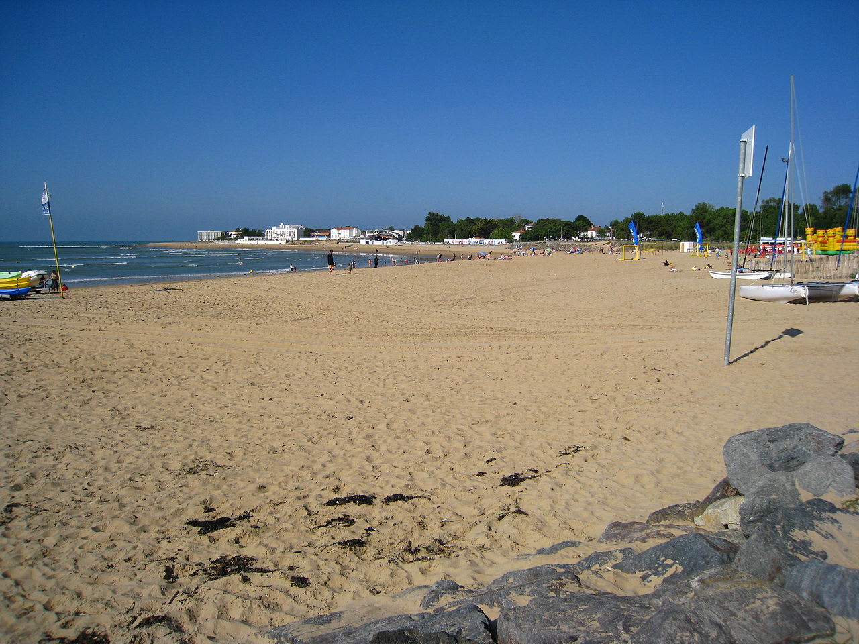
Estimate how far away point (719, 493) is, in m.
3.768
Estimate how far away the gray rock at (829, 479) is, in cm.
304.1
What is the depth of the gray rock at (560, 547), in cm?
357.0
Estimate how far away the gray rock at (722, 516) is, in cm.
339.6
